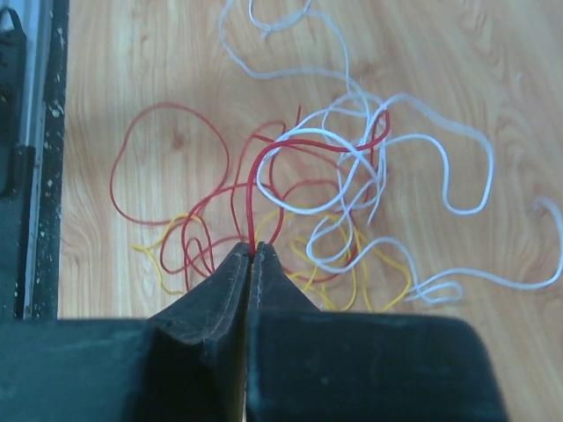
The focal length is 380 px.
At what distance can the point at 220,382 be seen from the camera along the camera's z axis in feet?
0.230

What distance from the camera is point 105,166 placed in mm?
334

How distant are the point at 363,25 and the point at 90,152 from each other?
0.899 ft

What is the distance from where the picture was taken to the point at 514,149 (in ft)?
0.926

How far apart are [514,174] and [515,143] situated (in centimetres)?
2.5

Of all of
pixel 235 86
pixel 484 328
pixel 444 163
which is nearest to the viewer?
pixel 484 328

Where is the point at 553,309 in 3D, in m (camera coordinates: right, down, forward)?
(0.173, 0.063, 0.247)

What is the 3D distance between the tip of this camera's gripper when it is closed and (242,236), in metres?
0.146

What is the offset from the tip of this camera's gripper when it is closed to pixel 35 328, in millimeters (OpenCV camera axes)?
(-9, -7, -116)

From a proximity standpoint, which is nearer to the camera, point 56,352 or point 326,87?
point 56,352

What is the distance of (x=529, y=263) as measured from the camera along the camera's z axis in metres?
0.257

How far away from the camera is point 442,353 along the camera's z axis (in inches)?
1.26

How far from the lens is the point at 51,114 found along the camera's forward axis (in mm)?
376

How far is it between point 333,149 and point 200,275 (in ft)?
0.476

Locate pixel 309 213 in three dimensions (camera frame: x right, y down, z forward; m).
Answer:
(0.021, 0.002, 0.291)

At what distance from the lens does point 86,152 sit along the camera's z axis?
0.342 metres

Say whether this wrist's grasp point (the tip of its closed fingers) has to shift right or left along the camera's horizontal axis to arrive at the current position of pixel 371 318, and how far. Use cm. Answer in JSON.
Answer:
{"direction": "right", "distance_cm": 2.1}

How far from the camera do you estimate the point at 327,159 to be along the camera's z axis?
303mm

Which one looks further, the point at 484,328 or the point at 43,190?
the point at 43,190

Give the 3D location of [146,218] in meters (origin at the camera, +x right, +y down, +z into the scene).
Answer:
(-0.113, 0.006, 0.311)

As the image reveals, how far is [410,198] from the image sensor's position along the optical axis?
283 millimetres

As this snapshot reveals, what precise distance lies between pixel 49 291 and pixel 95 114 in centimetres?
16.8

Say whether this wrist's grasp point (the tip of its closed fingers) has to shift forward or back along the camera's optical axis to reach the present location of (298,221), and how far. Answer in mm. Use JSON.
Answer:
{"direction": "forward", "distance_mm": 141}

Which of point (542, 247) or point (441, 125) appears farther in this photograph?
point (441, 125)

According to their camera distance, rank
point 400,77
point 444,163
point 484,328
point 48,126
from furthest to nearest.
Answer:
1. point 48,126
2. point 400,77
3. point 444,163
4. point 484,328

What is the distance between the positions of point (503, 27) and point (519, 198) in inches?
5.86

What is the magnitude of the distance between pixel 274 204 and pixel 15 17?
0.375 meters
